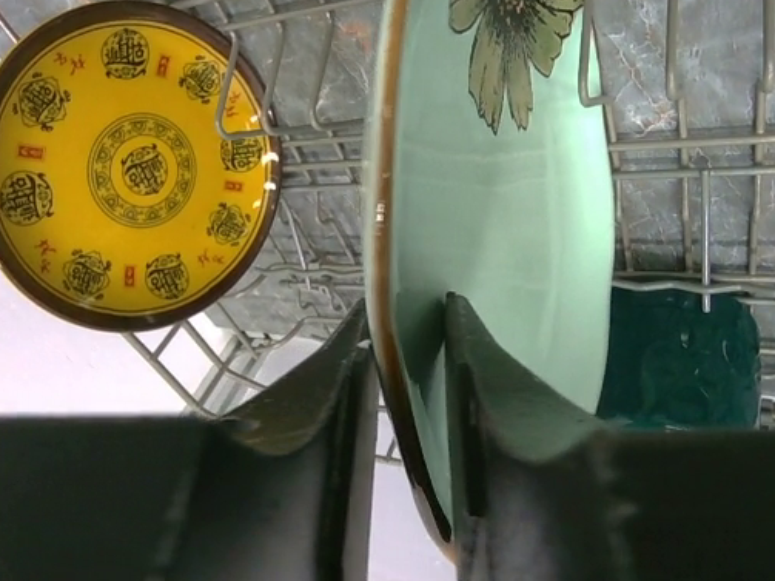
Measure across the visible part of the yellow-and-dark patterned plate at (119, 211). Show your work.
Real span ≈ 14.6 cm
Edges: (50, 22), (189, 314)
Apparent span = √((189 − 50)² + (314 − 22)²) = 323 px
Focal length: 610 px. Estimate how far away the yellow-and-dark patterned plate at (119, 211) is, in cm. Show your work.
Distance = focal length × real span / apparent span = 610 × 14.6 / 323 = 27.6 cm
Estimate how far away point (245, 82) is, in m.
0.314
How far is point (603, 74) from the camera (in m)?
0.252
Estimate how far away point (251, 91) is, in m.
0.318
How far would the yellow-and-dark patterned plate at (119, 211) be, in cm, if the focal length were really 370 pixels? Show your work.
Distance = focal length × real span / apparent span = 370 × 14.6 / 323 = 16.7 cm
